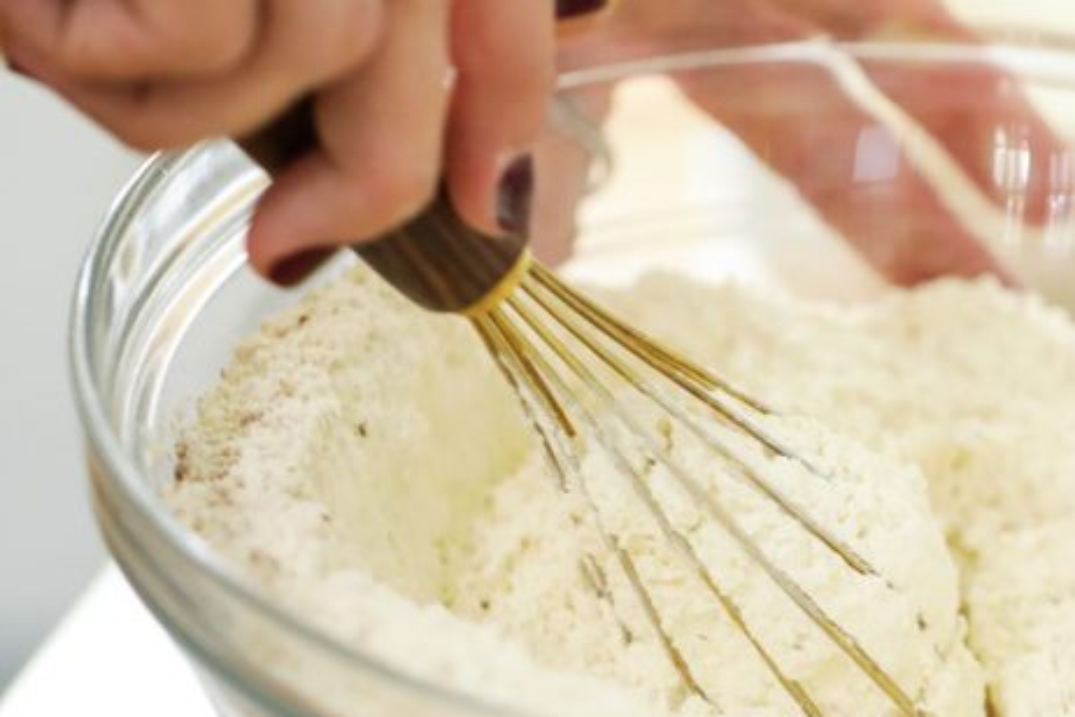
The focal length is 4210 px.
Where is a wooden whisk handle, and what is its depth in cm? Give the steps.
Location: (417, 243)
Endpoints: (259, 131), (492, 294)
Span in the image = √((492 - 259)² + (294 - 131)²) = 284 px
Real span ≈ 4.0 cm
Distance = focal length · real span / span in the image = 4210 · 4.0 / 284 = 59.3 cm
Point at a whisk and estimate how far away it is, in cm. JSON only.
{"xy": [608, 417], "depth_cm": 65.8}
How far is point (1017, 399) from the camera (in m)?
0.683
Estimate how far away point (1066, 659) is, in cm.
62.6
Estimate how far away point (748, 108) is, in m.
0.738
